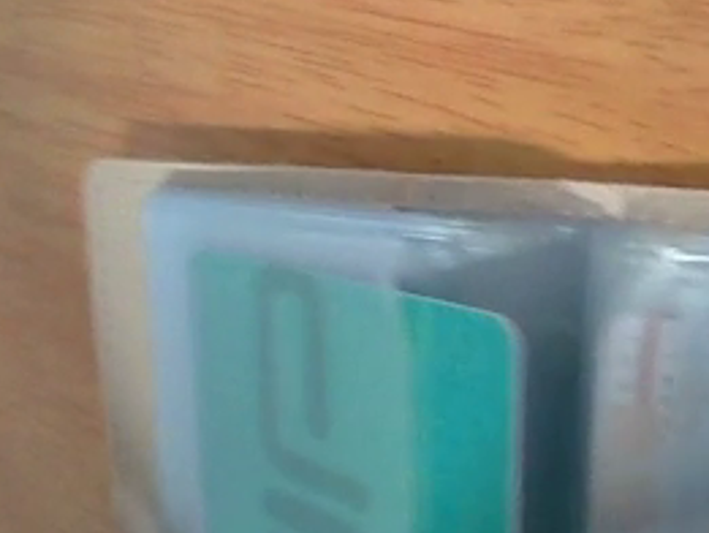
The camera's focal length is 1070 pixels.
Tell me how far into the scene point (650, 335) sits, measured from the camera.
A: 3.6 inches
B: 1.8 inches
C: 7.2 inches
A: 3.6 inches

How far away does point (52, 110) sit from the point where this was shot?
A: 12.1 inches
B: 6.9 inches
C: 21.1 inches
B: 6.9 inches

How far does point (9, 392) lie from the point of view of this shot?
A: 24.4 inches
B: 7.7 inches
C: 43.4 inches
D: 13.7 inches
B: 7.7 inches

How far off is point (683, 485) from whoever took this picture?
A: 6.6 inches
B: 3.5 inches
B: 3.5 inches

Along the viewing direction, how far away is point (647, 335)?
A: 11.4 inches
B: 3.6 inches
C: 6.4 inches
B: 3.6 inches

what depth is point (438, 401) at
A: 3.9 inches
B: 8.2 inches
A: 3.9 inches

